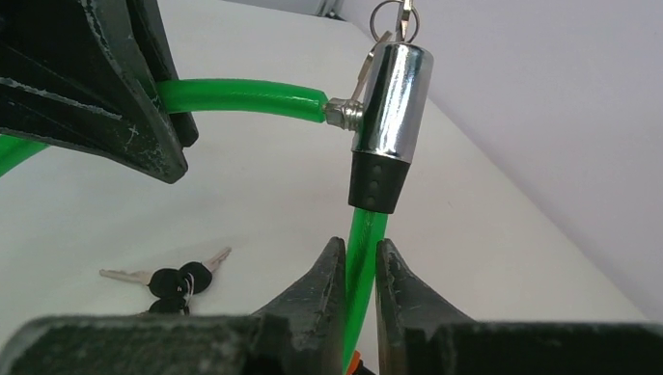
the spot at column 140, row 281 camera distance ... 28.1 centimetres
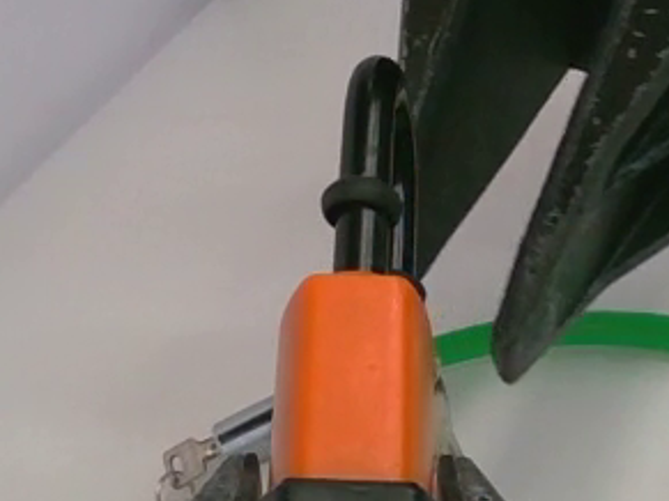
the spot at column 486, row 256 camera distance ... 43.9 centimetres
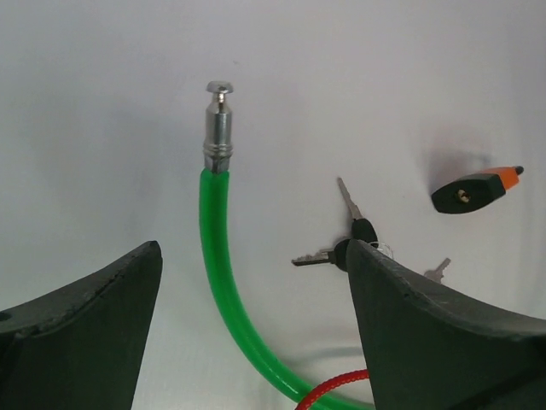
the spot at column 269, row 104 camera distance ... 24.8 centimetres
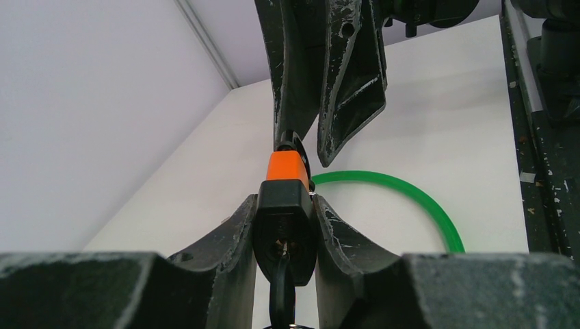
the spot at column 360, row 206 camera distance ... 34.6 centimetres
